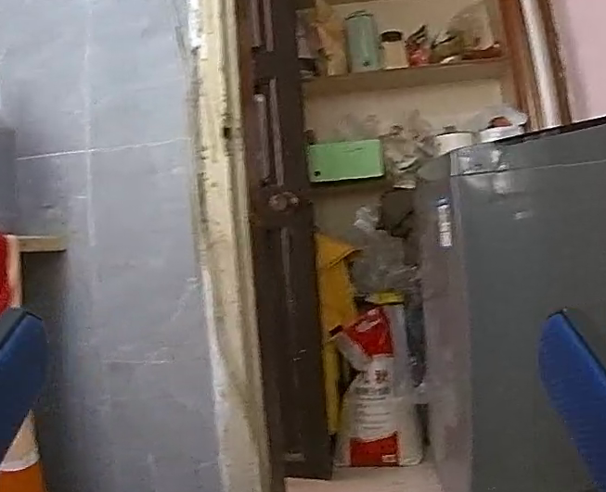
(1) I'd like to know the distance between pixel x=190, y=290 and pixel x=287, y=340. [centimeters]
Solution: Somewhere around 85.1 centimeters.
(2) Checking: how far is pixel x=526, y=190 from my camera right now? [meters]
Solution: Pixel x=526, y=190 sits about 1.034 meters away.
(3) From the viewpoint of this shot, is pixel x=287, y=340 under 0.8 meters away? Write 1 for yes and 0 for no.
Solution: 0
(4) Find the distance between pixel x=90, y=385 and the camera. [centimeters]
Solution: The camera is 75.8 centimeters from pixel x=90, y=385.
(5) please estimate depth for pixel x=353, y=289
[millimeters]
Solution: Looks like 1717 millimeters.
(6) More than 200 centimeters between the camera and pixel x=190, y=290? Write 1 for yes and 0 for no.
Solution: 0
